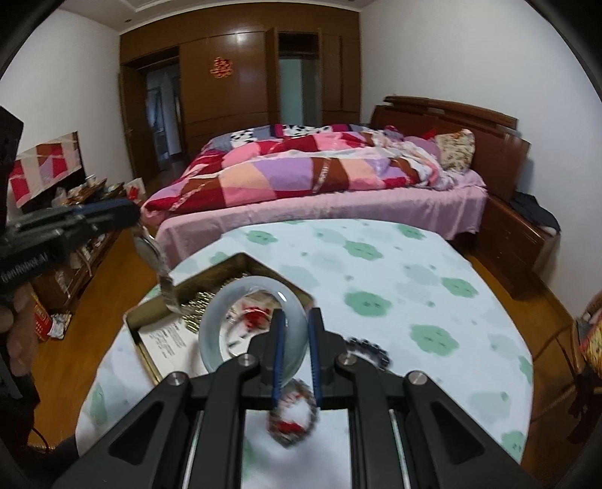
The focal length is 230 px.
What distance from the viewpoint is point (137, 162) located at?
8.599ft

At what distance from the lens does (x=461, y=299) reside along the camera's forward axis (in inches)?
10.98

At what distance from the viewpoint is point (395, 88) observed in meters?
2.058

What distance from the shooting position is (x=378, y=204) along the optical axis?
3.190 ft

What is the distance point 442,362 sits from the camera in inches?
8.32

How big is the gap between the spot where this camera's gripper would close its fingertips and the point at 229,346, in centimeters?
16.0

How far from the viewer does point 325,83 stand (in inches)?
100.14

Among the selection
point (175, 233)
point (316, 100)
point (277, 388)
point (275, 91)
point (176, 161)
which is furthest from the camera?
point (176, 161)

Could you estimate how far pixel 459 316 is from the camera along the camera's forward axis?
0.257m

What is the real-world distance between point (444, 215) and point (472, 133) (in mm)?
797

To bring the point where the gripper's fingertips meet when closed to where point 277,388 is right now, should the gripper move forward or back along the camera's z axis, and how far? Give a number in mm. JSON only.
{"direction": "back", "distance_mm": 59}

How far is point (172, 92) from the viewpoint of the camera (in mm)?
3343

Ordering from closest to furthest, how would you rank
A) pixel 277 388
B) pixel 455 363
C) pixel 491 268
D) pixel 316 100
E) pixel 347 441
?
pixel 277 388 < pixel 347 441 < pixel 455 363 < pixel 491 268 < pixel 316 100

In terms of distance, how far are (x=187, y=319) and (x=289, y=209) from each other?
0.700 m

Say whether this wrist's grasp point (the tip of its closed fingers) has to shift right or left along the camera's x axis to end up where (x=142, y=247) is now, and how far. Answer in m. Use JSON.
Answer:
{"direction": "left", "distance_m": 0.120}

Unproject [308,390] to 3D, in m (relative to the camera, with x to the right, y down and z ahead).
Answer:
(0.015, 0.137, 0.208)

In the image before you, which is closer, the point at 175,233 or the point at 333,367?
the point at 333,367

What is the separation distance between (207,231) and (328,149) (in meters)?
0.784

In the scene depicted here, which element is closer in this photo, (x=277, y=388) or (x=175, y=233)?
(x=277, y=388)

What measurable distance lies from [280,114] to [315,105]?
0.653m

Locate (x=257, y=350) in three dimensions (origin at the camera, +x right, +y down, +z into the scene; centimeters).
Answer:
(-1.5, 3.9, 8.9)

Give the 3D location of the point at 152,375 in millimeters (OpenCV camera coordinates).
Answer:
(-146, 123, 181)

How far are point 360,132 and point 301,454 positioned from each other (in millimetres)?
1695

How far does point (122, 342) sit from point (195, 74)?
11.043ft

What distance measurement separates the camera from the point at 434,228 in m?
1.090

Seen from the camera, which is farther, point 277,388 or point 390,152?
point 390,152

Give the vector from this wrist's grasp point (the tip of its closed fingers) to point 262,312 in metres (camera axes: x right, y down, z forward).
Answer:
(-0.041, 0.034, 0.155)
